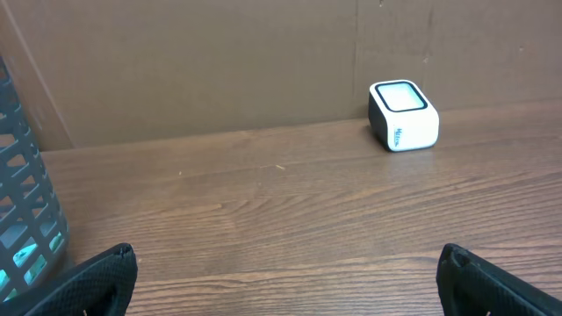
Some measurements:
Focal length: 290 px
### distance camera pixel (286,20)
It's about 54.3 centimetres away.

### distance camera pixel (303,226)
It's about 35.3 centimetres away.

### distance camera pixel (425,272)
It's about 28.1 centimetres away.

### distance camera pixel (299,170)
It's about 46.6 centimetres away.

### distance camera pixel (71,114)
It's about 63.9 centimetres away.

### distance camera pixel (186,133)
It's about 66.1 centimetres away.

